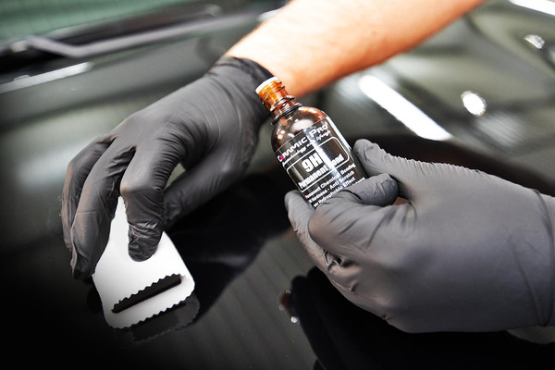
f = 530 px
<question>Let me know the depth of the small glass bottle at (309,145).</question>
<answer>28.4 centimeters</answer>
<question>What's the camera's distance to the white applicator pad at (137,277)?</question>
<answer>29.7 centimeters</answer>
<question>Estimate the white applicator pad at (137,277)'s real width, not how big it looks in the image.</question>
<answer>5.8 centimeters</answer>
<question>Find the depth of the black nitrile glove at (153,157).</question>
<answer>31.8 centimeters</answer>
